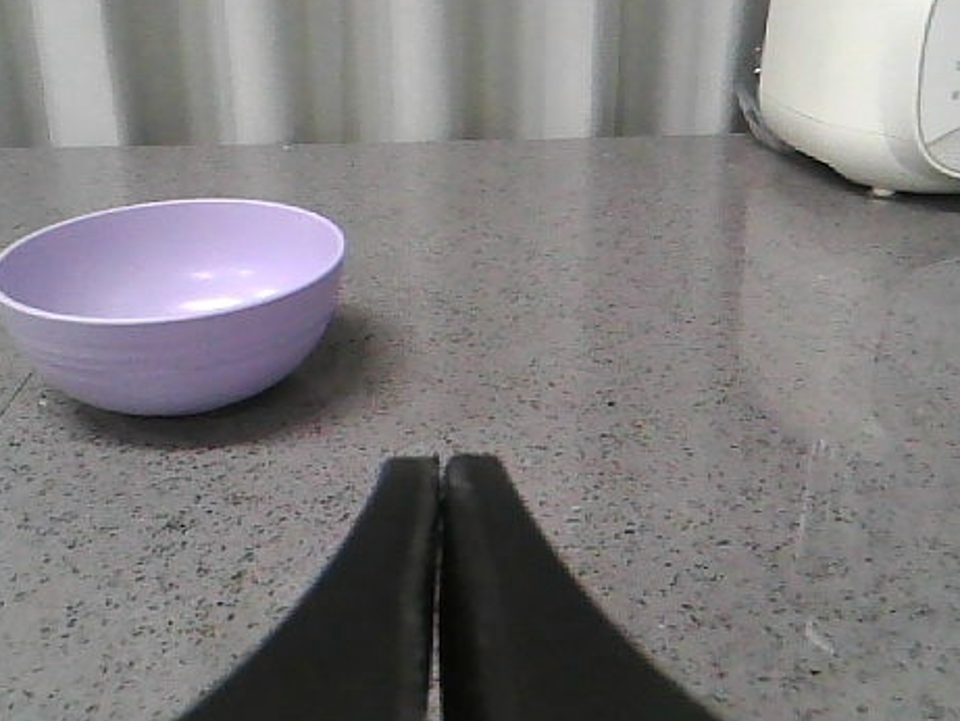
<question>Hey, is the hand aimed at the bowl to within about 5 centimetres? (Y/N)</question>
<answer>N</answer>
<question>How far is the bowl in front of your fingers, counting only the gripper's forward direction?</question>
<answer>about 21.1 centimetres</answer>
